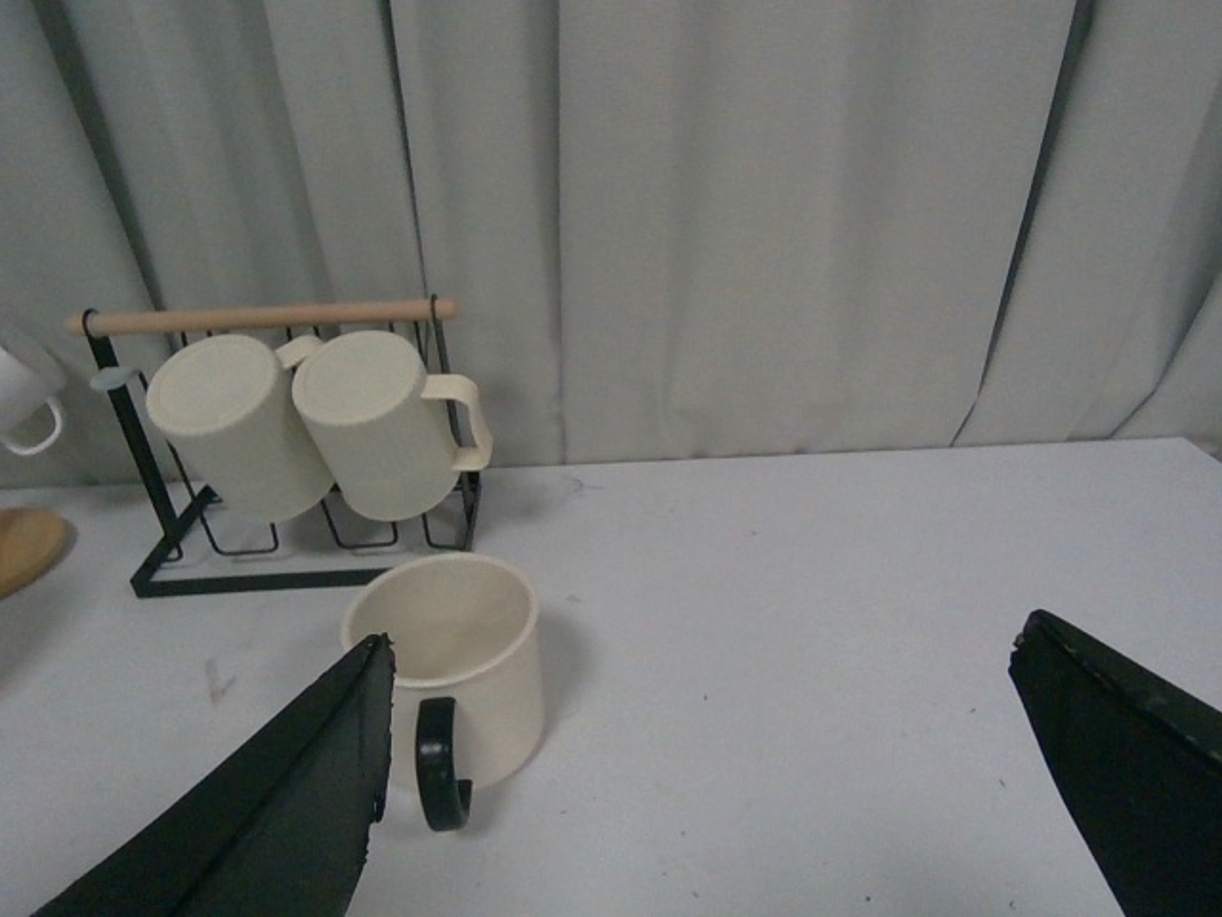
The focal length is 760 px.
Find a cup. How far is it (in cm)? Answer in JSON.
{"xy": [455, 612], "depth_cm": 42.6}
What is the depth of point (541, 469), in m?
0.652
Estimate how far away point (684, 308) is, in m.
0.559
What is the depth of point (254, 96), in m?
0.470
